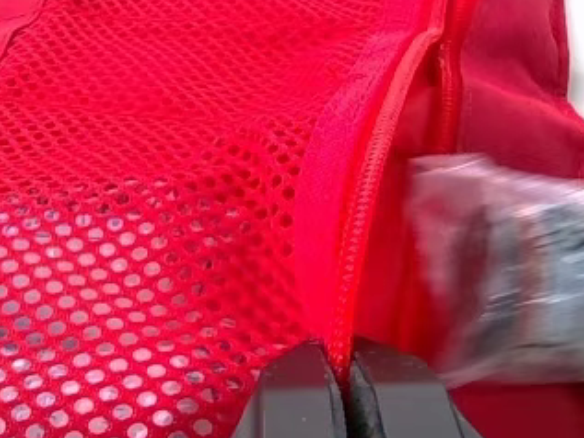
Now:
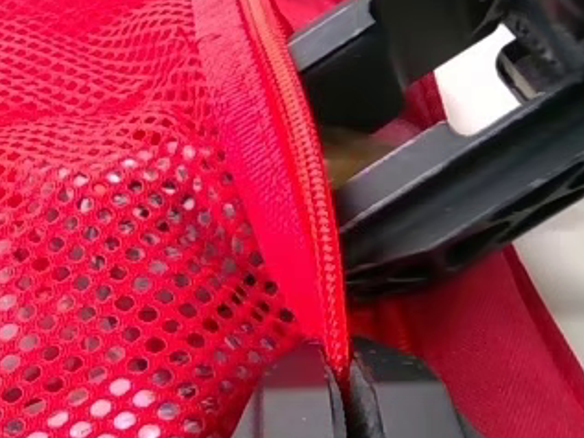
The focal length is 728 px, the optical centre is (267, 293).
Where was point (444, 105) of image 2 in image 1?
out of view
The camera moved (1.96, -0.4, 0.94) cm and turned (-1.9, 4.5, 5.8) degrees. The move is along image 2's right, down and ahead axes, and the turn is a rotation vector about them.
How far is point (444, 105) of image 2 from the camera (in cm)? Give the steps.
Match in image 1: out of view, so can't triangulate
Depth ≈ 16.8 cm
